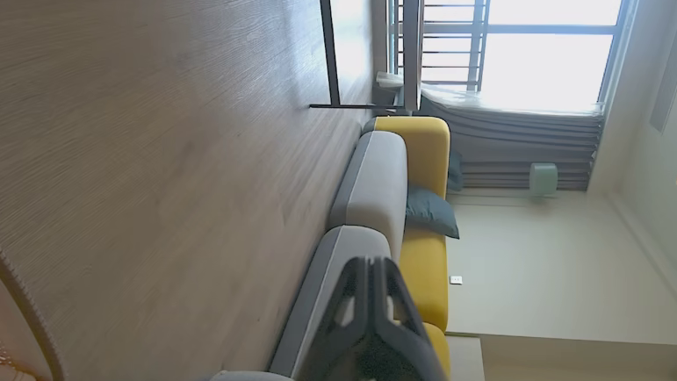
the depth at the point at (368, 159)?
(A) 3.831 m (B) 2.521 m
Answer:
B
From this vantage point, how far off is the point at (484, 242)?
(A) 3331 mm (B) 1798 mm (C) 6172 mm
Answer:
A
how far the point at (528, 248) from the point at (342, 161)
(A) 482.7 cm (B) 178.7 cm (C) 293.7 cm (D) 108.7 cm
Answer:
B
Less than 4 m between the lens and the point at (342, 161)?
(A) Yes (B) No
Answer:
A
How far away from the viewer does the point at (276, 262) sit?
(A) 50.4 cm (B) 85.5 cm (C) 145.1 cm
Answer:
C
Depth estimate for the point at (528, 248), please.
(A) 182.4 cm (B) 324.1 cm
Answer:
B
